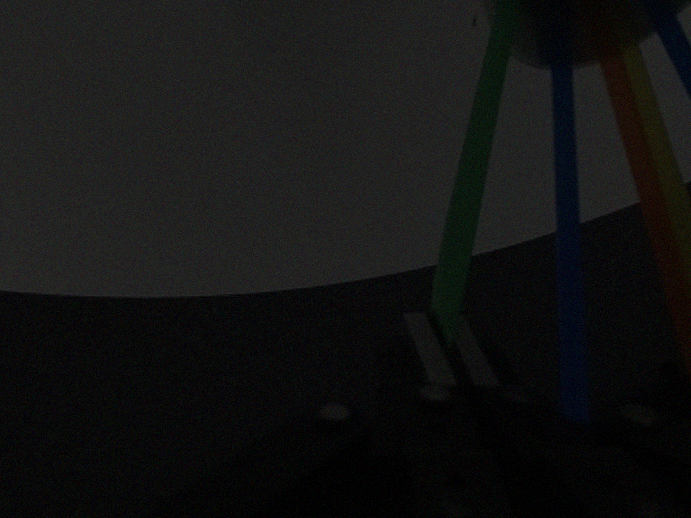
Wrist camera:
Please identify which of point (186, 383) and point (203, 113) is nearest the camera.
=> Point (203, 113) is nearer.
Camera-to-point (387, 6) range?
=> 36.3 centimeters, roughly.
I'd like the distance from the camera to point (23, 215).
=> It's roughly 40.2 centimeters from the lens.
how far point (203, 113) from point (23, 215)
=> It's about 12.5 centimeters.
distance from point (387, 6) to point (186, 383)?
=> My estimate is 183.5 centimeters.
